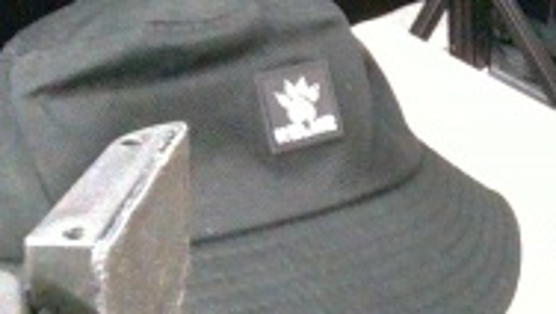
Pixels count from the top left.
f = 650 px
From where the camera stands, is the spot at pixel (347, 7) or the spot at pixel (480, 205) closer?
The spot at pixel (480, 205)
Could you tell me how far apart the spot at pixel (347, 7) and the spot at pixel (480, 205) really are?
About 1.26 m
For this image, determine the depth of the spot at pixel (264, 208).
About 0.24 m
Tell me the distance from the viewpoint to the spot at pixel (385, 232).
About 0.25 m
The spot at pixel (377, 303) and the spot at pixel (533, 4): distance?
About 1.45 m
